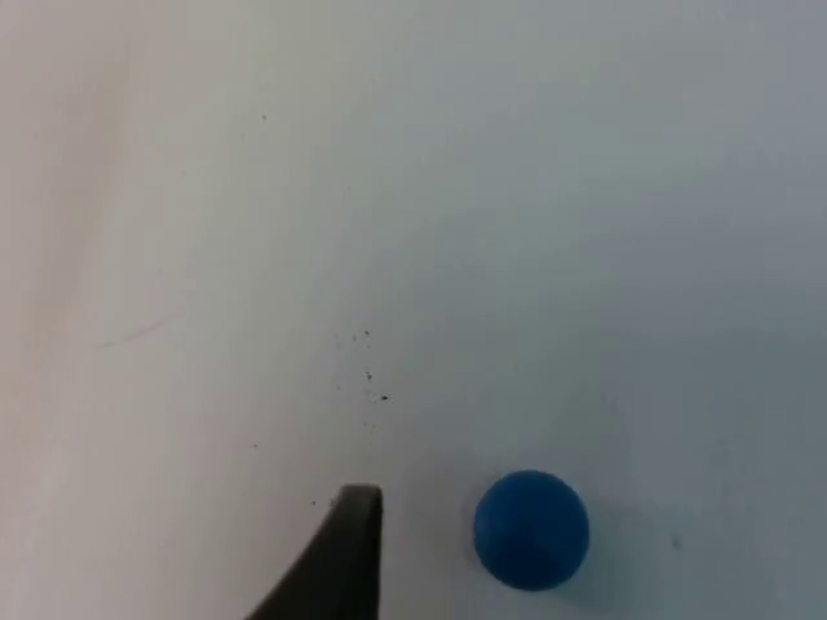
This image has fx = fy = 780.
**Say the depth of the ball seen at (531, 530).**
Roughly 285 mm.

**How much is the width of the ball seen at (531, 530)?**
It's about 42 mm across.

